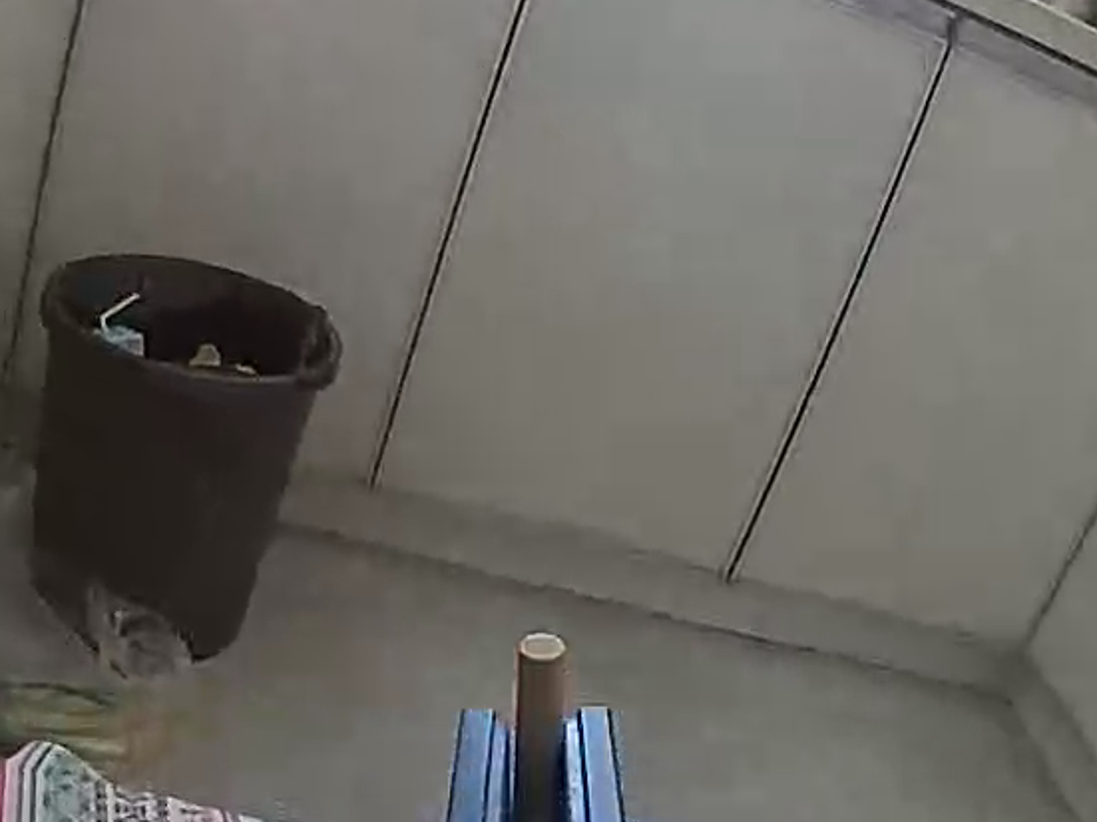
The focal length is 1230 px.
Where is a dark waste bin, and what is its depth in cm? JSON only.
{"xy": [162, 454], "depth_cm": 93.1}
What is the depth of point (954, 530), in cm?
134.2
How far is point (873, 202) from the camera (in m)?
1.17
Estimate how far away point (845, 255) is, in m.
1.19
